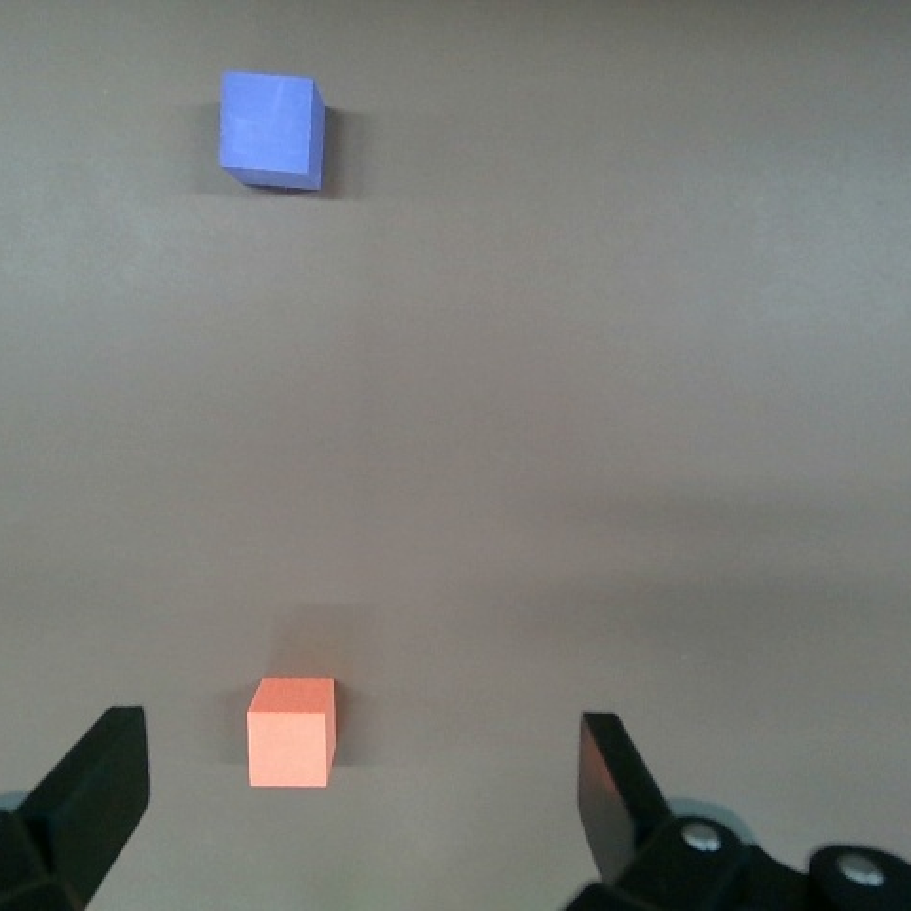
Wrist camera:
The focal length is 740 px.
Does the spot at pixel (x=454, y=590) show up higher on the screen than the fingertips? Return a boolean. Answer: True.
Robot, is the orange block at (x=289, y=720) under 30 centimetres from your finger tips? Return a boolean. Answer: False
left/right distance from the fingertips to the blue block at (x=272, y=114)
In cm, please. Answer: 8.1 centimetres left, more or less.
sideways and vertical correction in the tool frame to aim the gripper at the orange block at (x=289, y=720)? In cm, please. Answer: It's 8.4 centimetres left and 18.5 centimetres down in the gripper's frame.
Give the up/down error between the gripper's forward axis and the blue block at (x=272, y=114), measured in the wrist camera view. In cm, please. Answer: Nudge it 24.6 centimetres up.
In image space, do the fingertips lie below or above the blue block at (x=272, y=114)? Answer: In the image, the fingertips are below the blue block at (x=272, y=114).
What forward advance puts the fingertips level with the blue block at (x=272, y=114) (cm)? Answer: About 34.3 centimetres along the axis.
